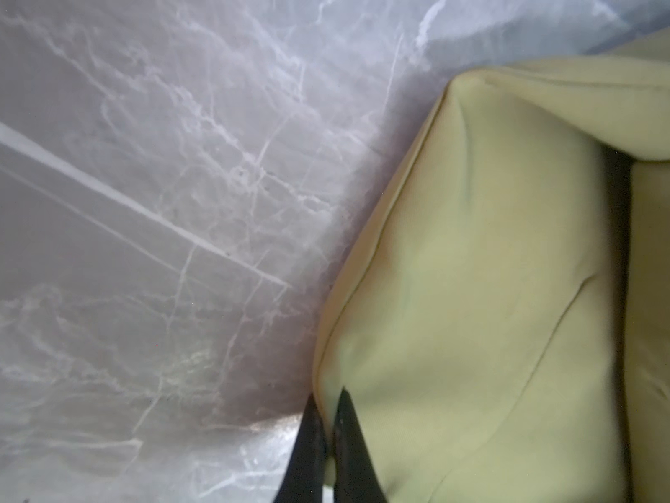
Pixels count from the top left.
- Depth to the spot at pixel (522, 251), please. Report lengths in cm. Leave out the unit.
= 10.0
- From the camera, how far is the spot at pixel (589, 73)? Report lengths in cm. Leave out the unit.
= 9.0
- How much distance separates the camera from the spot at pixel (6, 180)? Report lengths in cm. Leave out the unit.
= 7.8
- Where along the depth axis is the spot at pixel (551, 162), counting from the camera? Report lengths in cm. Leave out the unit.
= 9.8
